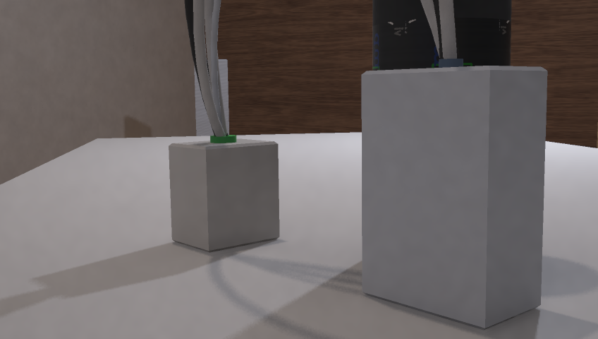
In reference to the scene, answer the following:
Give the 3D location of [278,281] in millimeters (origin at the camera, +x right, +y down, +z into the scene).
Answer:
(-12, 67, 405)

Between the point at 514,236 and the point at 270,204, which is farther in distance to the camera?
the point at 270,204

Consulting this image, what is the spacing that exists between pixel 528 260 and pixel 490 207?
0.154 ft

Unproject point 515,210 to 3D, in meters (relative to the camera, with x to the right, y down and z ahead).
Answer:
(0.105, 0.020, 0.325)

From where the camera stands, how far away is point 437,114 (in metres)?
0.325

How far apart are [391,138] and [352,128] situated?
11.027 feet

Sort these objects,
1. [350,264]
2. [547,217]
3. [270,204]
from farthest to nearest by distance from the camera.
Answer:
[547,217]
[270,204]
[350,264]

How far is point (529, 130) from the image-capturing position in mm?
327

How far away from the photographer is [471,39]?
15.61 inches

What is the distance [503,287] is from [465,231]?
0.111 ft

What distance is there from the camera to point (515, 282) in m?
0.330

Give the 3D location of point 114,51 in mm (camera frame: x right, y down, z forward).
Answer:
(-896, -570, 3259)

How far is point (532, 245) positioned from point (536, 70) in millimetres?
87

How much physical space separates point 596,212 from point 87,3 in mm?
2856

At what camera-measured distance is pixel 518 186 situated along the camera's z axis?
12.78 inches

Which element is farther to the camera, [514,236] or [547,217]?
[547,217]

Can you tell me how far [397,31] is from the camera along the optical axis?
409mm

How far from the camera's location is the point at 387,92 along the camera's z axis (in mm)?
348

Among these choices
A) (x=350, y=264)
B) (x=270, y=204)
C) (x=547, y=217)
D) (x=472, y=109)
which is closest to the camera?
(x=472, y=109)

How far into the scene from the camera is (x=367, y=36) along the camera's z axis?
3.606 meters

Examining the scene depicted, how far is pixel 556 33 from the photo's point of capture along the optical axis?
3.266 m

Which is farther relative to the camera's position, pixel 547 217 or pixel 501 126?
pixel 547 217

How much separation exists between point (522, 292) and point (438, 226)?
0.055 meters
